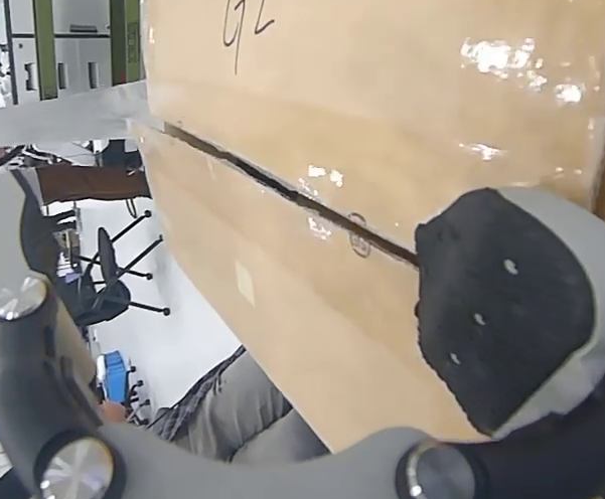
the surface at (445, 9) observed depth:
113 millimetres.
3D distance between the surface at (445, 9) and the surface at (344, 1):
41 millimetres.
the surface at (21, 70) observed depth:
1814 millimetres.
the surface at (344, 1) or the surface at (594, 99) in front:
The surface at (594, 99).
closer: the surface at (26, 287) or the surface at (149, 231):
The surface at (26, 287).
the surface at (539, 438) observed depth:
69 millimetres.
